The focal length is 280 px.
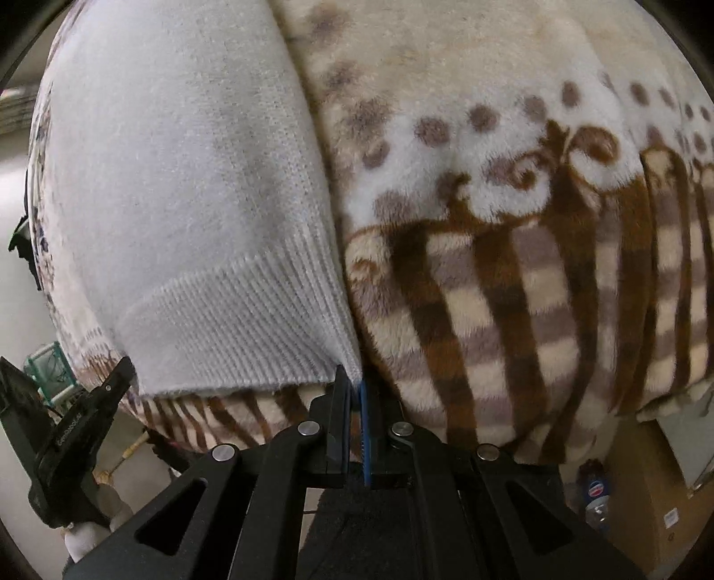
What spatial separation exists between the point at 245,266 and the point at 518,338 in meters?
0.113

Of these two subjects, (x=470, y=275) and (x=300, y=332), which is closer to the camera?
(x=470, y=275)

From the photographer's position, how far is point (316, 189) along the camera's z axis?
0.100m

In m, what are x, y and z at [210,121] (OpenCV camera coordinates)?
(-0.067, -0.085, 0.096)

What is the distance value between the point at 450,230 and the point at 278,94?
92 mm

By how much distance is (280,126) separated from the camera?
0.095m

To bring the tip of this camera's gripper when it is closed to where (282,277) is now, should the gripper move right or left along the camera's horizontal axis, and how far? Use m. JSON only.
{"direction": "left", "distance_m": 0.031}

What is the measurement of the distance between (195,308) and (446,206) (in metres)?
0.134

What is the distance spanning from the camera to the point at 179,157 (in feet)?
0.354

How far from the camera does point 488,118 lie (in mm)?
68

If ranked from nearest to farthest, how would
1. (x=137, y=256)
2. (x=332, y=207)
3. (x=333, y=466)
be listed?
1. (x=333, y=466)
2. (x=332, y=207)
3. (x=137, y=256)

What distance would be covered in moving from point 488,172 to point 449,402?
82 mm

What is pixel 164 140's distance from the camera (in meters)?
0.107

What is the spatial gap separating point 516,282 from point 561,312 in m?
0.019

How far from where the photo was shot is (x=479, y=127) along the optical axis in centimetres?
7.1

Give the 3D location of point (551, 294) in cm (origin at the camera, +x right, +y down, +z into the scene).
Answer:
(6.3, -0.3, 7.1)

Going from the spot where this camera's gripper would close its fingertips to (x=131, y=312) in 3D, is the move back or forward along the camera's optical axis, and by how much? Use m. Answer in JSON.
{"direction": "forward", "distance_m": 0.038}

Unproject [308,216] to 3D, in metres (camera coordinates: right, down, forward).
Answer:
(-0.017, -0.034, 0.103)

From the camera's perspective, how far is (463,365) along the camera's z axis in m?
0.091

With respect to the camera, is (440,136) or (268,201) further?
(268,201)

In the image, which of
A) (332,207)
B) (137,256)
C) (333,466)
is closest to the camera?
(333,466)

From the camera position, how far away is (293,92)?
89mm

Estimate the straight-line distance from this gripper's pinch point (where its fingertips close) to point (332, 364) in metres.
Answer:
0.015

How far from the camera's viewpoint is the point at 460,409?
0.307 ft

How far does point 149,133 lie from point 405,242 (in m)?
0.164

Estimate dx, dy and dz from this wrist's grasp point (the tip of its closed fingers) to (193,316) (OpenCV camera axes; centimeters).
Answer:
(-9.2, -2.9, 0.9)
